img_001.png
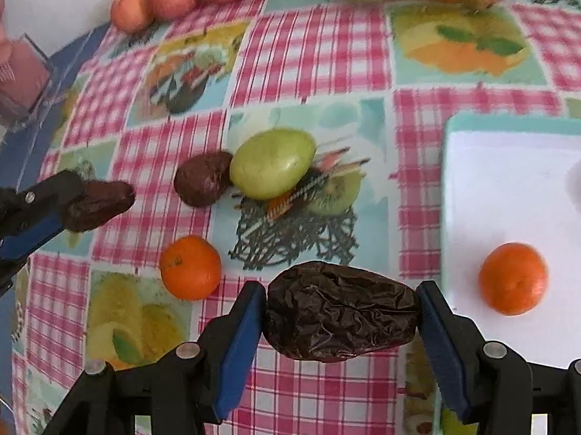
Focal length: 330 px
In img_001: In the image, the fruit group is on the right.
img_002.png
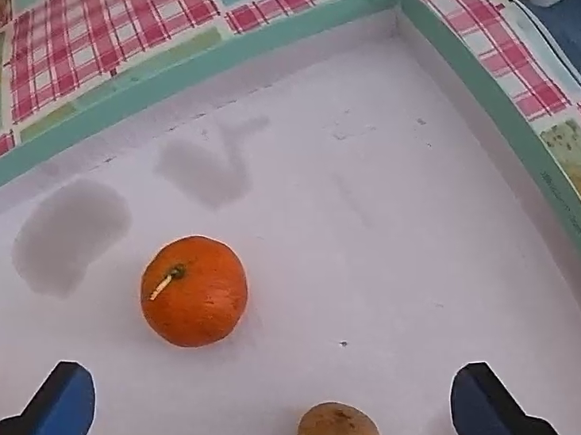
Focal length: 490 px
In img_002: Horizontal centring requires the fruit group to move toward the right.
